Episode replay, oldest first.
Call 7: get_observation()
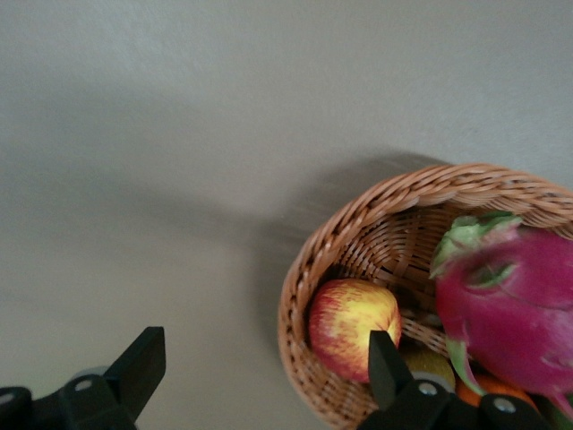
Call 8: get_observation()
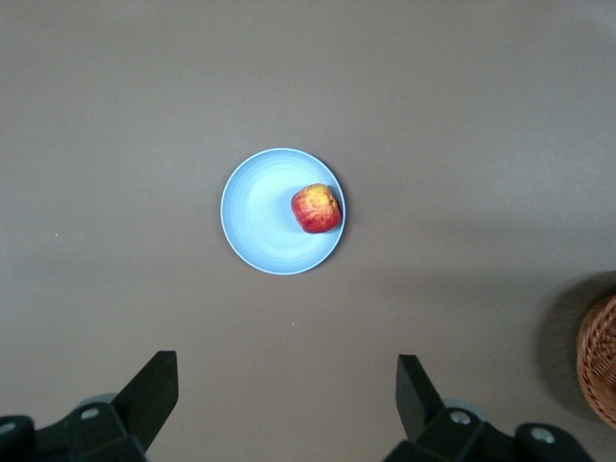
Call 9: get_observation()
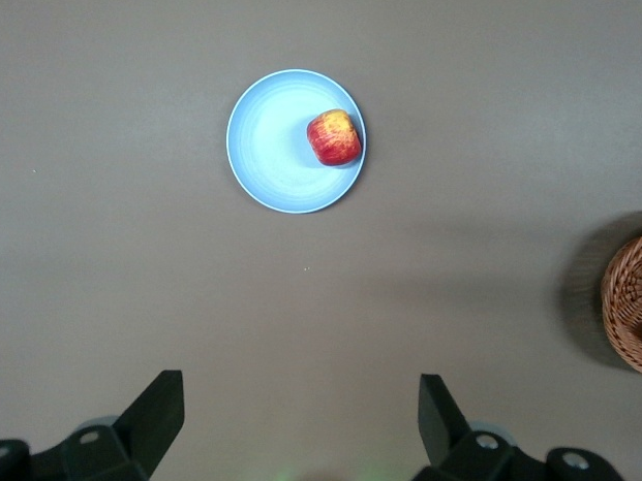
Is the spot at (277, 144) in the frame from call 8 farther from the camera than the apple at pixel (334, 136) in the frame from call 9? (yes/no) Yes
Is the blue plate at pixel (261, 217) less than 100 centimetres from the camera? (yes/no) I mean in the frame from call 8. Yes
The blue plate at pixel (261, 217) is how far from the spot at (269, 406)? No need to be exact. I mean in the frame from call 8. ~33 centimetres
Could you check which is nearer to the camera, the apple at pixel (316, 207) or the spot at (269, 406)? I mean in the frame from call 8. The apple at pixel (316, 207)
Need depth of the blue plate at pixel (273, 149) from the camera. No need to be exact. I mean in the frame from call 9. ~59 centimetres
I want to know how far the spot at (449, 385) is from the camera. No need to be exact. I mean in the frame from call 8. ~61 centimetres
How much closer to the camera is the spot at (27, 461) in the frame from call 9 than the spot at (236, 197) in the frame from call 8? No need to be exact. 51 centimetres
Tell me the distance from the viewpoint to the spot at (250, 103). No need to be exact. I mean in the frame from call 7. ~28 centimetres
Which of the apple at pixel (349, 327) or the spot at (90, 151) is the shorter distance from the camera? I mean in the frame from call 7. The apple at pixel (349, 327)
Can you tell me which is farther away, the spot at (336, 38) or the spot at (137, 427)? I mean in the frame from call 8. The spot at (336, 38)
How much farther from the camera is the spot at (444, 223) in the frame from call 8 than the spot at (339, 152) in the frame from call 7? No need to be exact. 30 centimetres
